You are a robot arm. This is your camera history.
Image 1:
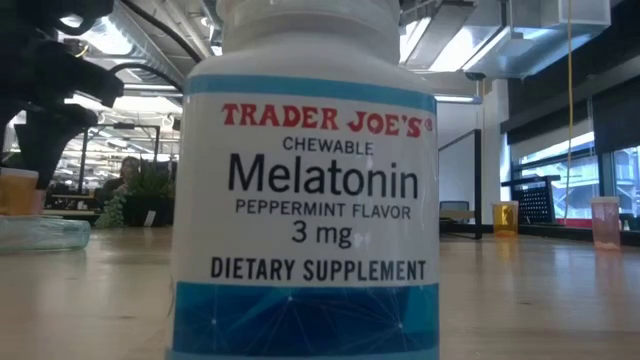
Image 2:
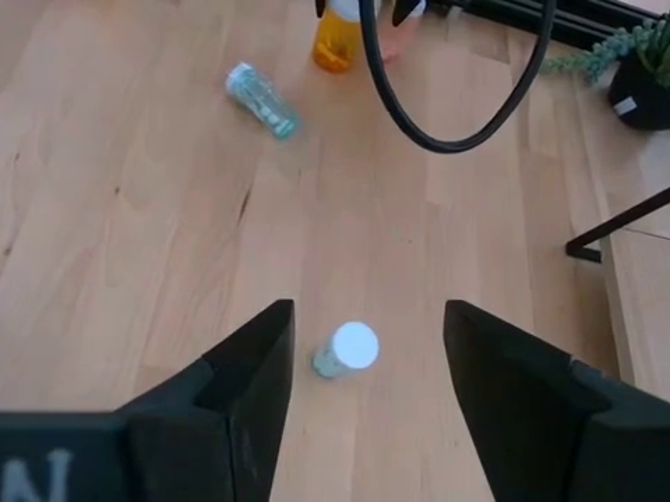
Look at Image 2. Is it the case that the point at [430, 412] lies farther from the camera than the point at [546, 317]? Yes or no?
no
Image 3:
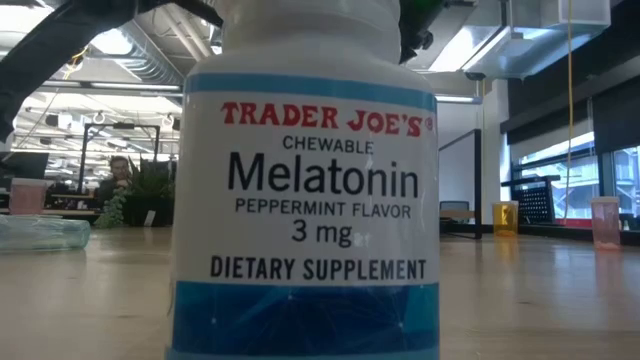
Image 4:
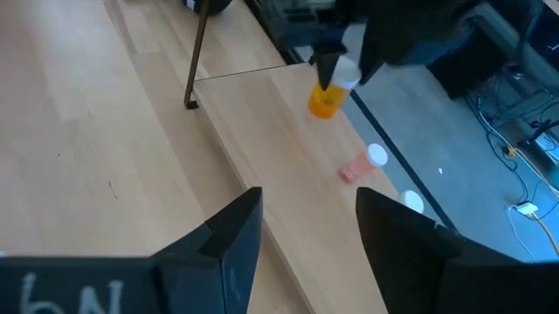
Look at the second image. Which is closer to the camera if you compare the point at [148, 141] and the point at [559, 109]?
the point at [148, 141]
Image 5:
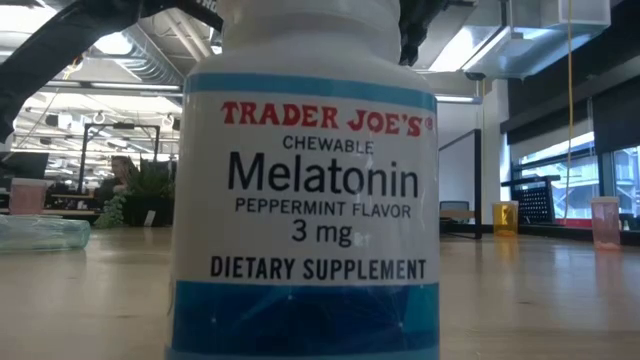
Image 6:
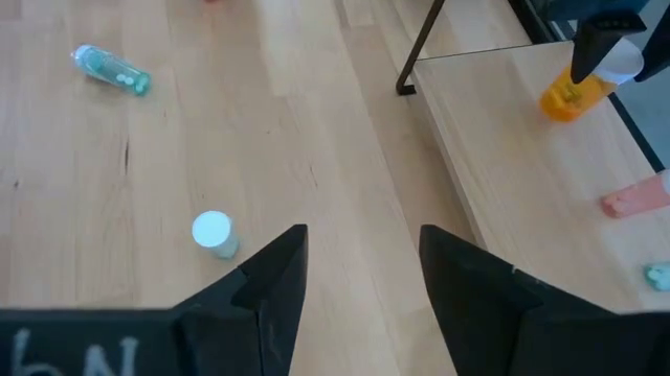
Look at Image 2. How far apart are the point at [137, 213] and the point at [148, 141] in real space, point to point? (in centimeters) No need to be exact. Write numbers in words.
six centimetres
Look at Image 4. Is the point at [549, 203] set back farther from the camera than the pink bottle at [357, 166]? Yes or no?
yes
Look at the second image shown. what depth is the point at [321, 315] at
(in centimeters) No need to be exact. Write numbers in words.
thirty-two centimetres
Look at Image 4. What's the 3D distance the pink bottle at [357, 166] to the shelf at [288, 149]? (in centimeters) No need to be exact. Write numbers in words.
nine centimetres
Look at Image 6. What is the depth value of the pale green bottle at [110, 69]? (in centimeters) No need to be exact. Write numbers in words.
thirty-two centimetres
